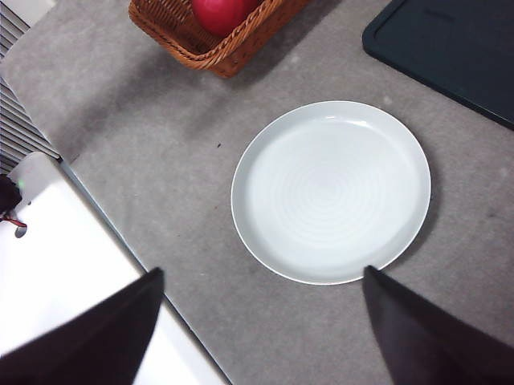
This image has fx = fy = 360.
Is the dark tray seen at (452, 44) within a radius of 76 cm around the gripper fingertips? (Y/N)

Y

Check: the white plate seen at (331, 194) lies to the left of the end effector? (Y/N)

N

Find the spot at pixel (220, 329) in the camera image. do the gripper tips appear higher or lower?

higher

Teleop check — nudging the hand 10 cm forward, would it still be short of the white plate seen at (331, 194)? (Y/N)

Y

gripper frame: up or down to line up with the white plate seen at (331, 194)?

down

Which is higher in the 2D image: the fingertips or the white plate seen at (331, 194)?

the white plate seen at (331, 194)

